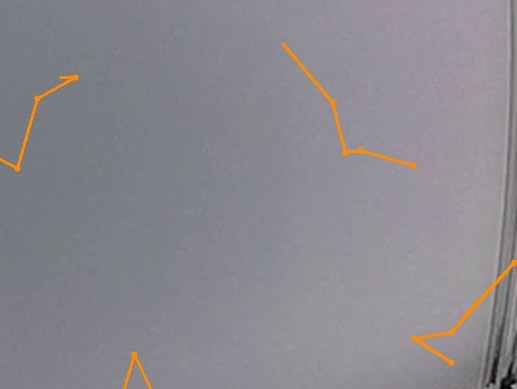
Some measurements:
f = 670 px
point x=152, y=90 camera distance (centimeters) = 46.7
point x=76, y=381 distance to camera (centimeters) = 49.9
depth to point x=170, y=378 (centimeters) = 54.2
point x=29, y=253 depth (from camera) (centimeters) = 45.4
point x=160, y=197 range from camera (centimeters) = 49.4
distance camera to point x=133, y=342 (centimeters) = 51.5
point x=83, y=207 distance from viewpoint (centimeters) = 46.4
